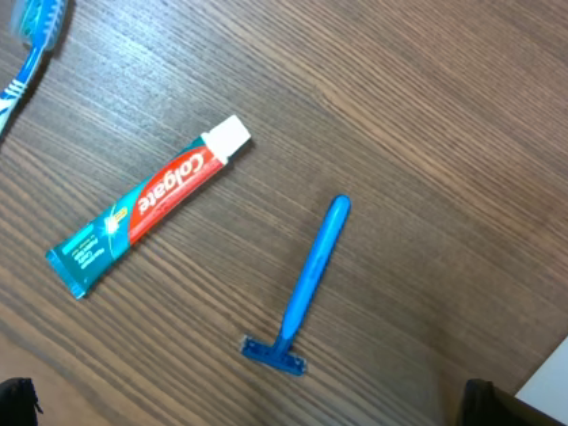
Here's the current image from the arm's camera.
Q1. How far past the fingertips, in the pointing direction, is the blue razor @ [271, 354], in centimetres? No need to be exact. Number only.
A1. 14

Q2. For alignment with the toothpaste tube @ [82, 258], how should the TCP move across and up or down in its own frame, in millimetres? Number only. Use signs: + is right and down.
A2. -100, 51

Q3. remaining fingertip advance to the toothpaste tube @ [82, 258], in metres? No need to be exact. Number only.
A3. 0.16

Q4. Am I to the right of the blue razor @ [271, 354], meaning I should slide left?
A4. No.

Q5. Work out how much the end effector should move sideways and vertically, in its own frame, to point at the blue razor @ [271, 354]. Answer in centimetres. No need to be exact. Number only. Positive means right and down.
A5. 1, 11

